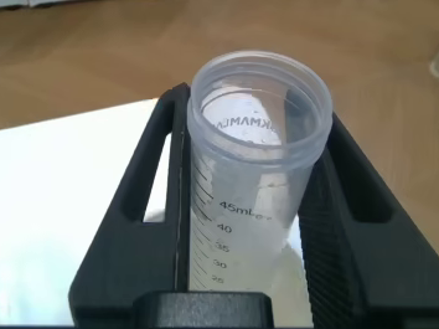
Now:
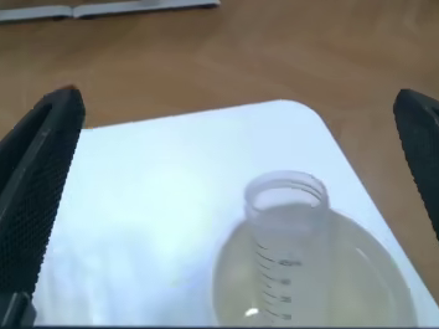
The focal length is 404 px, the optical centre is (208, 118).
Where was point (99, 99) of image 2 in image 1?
[58, 90]
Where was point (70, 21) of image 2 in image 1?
[25, 11]
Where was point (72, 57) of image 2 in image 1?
[30, 48]
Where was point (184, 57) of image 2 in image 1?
[147, 43]
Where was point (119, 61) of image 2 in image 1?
[80, 50]
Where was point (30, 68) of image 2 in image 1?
out of view
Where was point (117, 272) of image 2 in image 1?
[27, 283]
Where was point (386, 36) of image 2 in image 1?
[350, 12]
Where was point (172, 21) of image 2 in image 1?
[134, 6]
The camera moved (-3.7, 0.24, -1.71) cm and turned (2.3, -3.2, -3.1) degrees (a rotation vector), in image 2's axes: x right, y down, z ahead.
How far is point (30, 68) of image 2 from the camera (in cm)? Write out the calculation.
Same point in image 1: out of view, so can't triangulate
Estimated depth ≈ 133.9 cm
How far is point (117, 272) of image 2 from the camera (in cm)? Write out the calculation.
Same point in image 1: (27, 283)
Lens distortion: small
Corrected for the turn = (27, 283) rotated by (-2.3, 3.2, 3.1) degrees = (42, 289)
Shift in x = 42 - 117 = -75 px
Pixels from centre = 42 - 208 = -166 px
Depth = (focal length * move right - pixels from centre * move ahead) / shift = (404 * (-3.7) - (-166) * (-1.71)) / (-75) = (-1494.8 - 283.86) / (-75) = -1778.66 / (-75) = 23.7 cm
